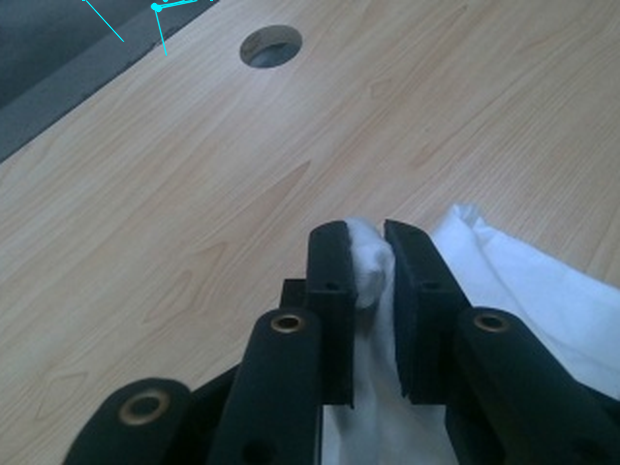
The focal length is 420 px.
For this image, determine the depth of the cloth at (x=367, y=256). 99 millimeters
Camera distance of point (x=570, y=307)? 194 millimeters
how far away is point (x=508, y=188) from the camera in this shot 229 millimeters
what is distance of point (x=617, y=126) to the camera 235 millimeters
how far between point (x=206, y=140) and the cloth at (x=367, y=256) 217 millimeters
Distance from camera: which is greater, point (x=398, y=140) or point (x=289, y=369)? point (x=398, y=140)
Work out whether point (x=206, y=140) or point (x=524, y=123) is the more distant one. point (x=206, y=140)
